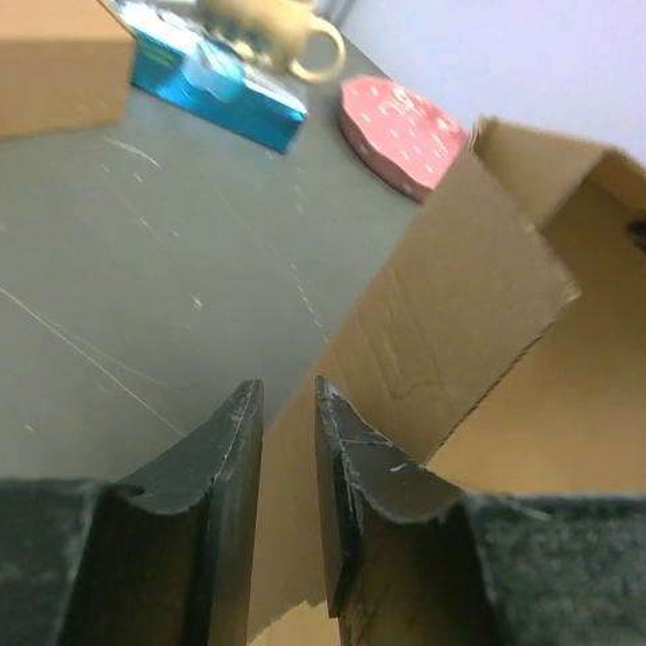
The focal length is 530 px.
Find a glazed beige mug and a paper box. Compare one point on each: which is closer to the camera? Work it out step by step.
Glazed beige mug: at (268, 32), depth: about 43.2 cm
Paper box: at (516, 384), depth: about 26.7 cm
Depths: 26.7 < 43.2
Closer: paper box
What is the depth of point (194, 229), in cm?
34.7
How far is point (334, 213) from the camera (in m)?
0.430
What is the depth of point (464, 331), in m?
0.128
